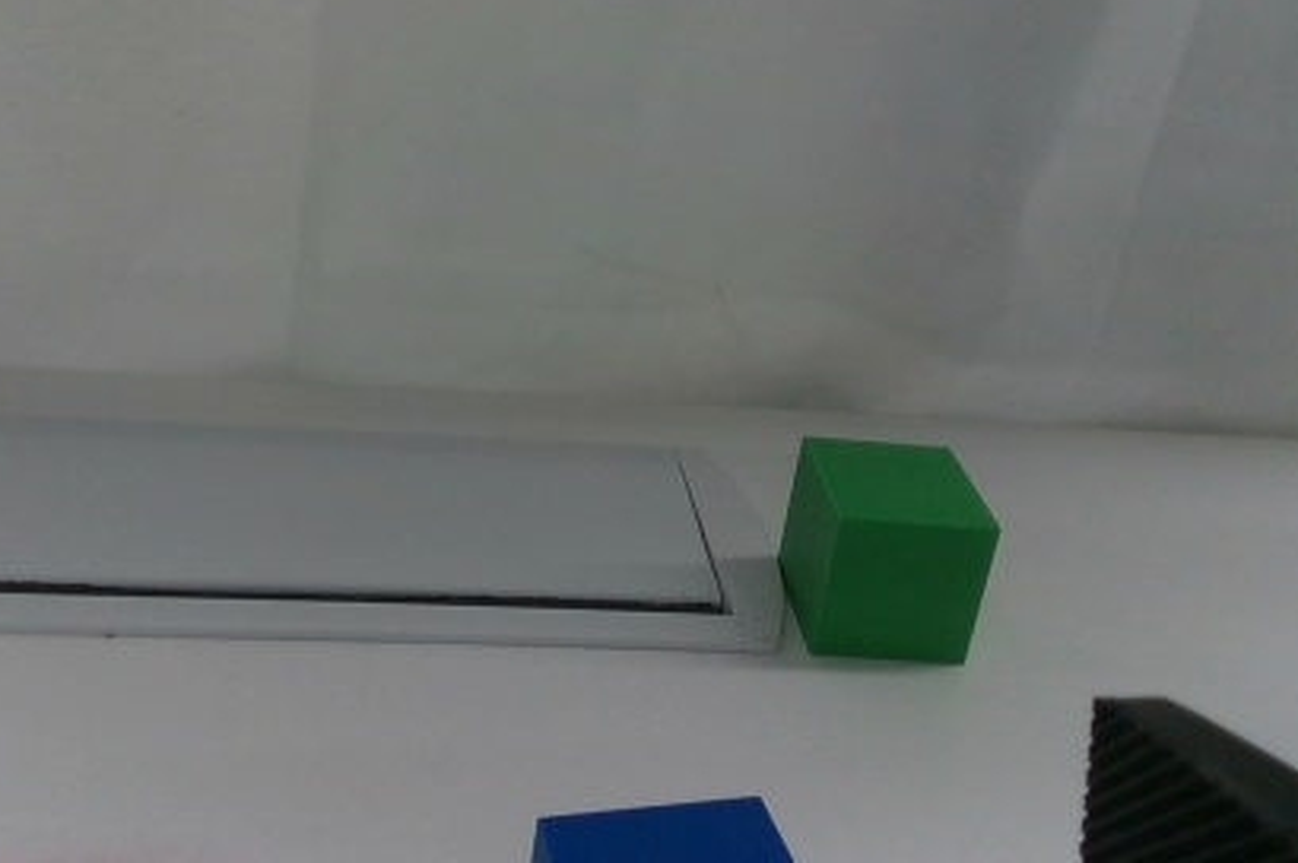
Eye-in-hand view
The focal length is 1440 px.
Before the grasp: does the small matte green cube fit within a 4.1cm grip aperture?
no
